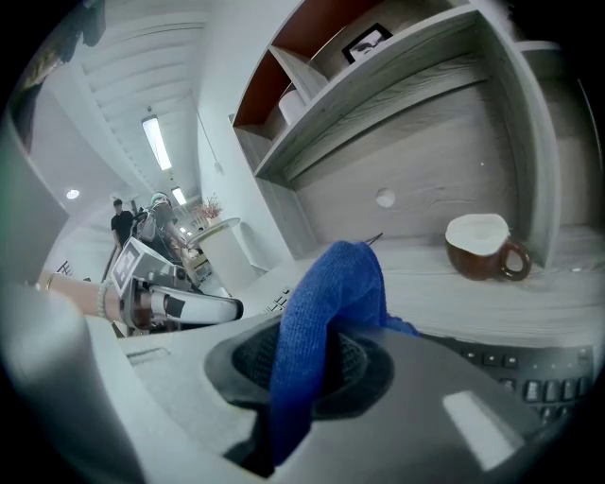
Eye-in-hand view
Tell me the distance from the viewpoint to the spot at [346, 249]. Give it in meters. 0.104 metres
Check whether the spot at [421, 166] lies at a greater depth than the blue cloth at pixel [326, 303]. Yes
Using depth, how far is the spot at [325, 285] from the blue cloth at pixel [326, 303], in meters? 0.012 metres
